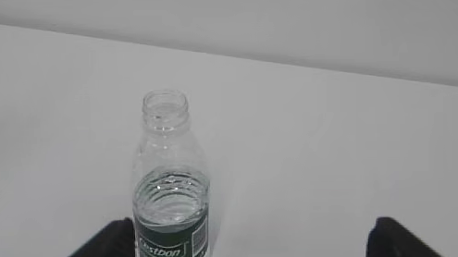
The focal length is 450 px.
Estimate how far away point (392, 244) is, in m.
0.100
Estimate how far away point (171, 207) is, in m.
0.325
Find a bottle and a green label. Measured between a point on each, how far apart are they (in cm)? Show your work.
Bottle: at (171, 178), depth ≈ 31.8 cm
Green label: at (167, 253), depth ≈ 34.6 cm
Offset in the image plane ≈ 6.0 cm
Depth offset = 34.6 − 31.8 = 2.8 cm
Straight-line distance = √(offset in the image plane² + depth offset²) = √(6.0² + 2.8²) = 6.6 cm
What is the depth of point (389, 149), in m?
0.545
